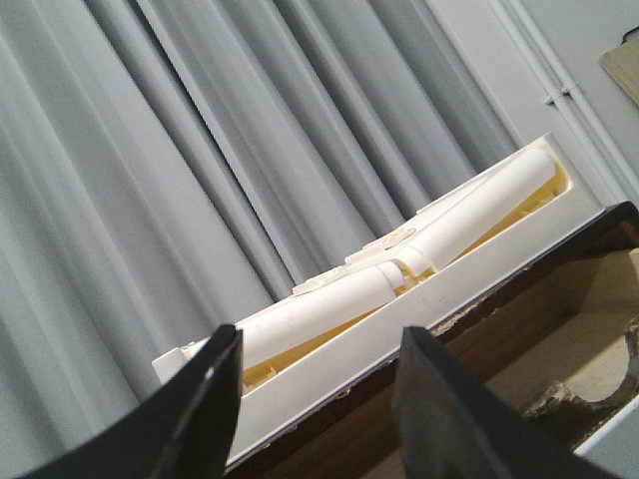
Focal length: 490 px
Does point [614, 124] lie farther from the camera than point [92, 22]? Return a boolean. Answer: true
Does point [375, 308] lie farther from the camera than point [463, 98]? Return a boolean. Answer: false
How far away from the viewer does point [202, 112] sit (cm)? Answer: 89.4 centimetres
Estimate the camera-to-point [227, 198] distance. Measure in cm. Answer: 85.3 centimetres
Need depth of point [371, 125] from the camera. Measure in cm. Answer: 97.9 centimetres
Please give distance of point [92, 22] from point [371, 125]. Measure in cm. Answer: 54.1 centimetres
